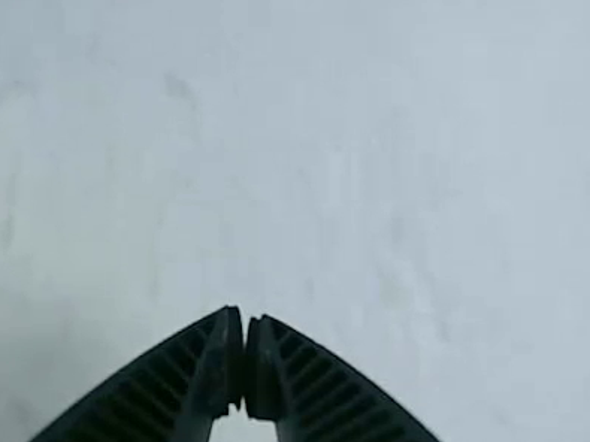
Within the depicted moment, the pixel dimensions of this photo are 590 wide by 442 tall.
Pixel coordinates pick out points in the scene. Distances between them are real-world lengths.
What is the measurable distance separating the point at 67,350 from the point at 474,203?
144 millimetres

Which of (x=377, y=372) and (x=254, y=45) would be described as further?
(x=254, y=45)

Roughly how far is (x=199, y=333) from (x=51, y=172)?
136 millimetres

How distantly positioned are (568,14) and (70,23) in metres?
0.192

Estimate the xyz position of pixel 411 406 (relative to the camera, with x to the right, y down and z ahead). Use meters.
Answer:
(0.036, 0.057, 0.206)

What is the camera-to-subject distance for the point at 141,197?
23.4 centimetres

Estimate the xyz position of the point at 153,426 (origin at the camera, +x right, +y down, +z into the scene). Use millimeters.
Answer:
(-21, 30, 99)

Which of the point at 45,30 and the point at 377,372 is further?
the point at 45,30

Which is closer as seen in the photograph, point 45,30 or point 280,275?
point 280,275

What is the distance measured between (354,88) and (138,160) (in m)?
0.084

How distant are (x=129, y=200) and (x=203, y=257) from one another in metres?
0.034

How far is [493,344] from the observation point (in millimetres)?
214

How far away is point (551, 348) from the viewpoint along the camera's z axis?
0.702 feet

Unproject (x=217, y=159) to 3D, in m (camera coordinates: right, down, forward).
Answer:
(-0.028, -0.022, 0.240)

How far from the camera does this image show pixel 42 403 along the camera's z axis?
20.5 centimetres

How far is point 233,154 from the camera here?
0.241 meters

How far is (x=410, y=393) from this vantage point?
208 millimetres

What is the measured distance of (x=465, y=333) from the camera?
216mm

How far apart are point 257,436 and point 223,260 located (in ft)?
0.192

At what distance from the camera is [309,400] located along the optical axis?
106 mm

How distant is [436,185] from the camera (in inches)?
9.32
